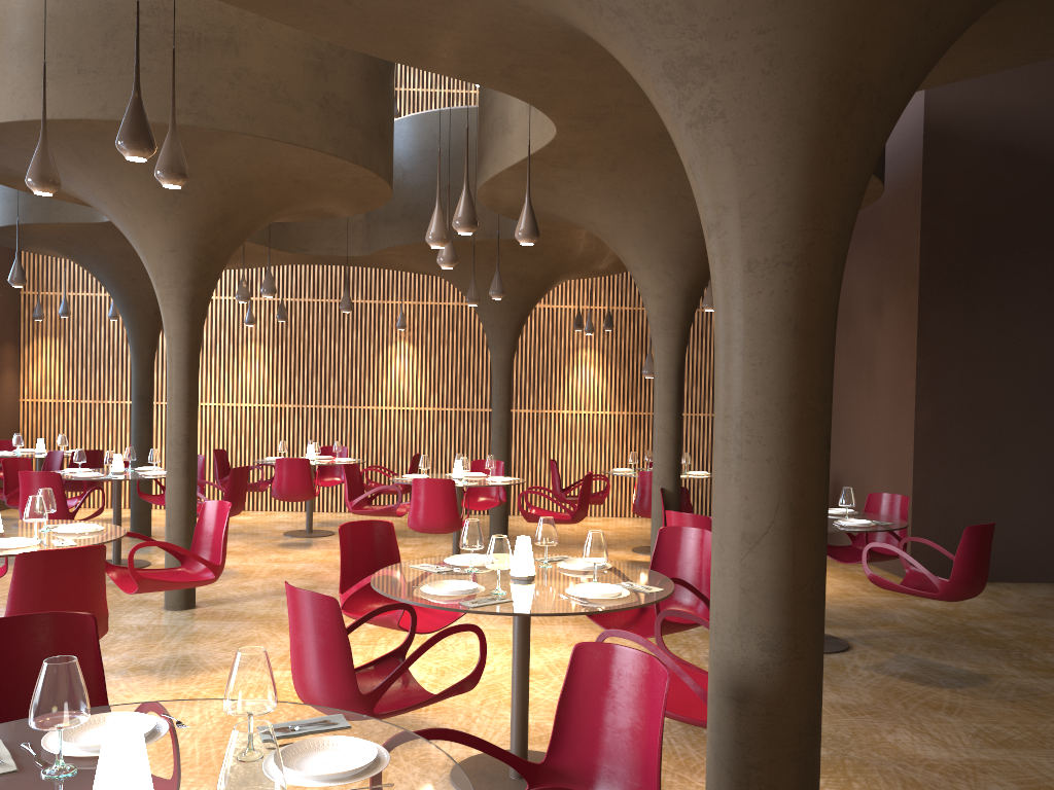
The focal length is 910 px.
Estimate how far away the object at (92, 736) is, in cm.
260.4
